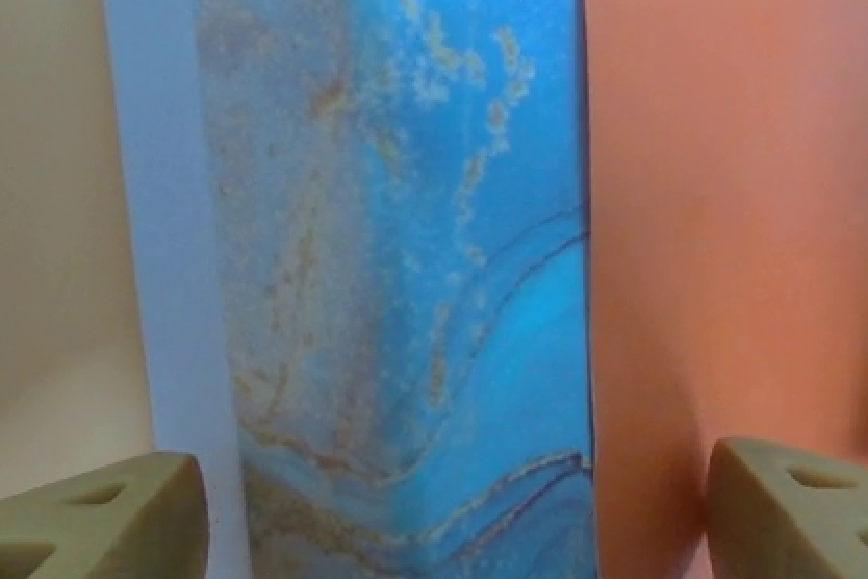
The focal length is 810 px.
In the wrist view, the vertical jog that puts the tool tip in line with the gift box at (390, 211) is 0.042 m up.
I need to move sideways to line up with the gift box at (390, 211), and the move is 0.005 m to the left.
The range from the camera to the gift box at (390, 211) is 0.063 m.
